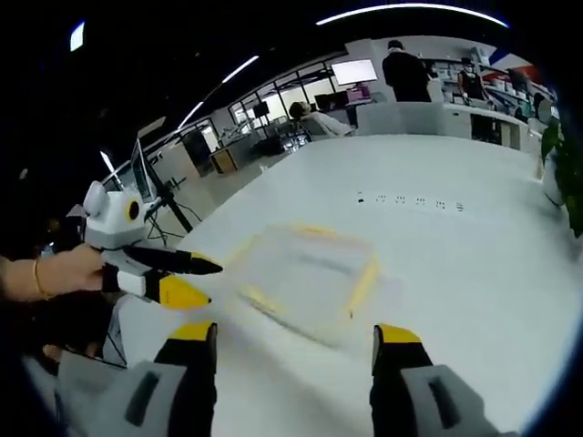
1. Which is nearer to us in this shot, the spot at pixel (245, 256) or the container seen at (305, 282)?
The container seen at (305, 282), I think.
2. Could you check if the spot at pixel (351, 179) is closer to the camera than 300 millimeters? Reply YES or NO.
NO.
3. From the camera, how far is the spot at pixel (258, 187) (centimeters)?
Maybe 67.8 centimeters.
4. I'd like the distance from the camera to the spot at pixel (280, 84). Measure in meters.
It's roughly 4.403 meters from the lens.
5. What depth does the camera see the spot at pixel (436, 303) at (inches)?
I'd say 6.6 inches.
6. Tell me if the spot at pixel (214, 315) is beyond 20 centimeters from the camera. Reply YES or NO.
YES.
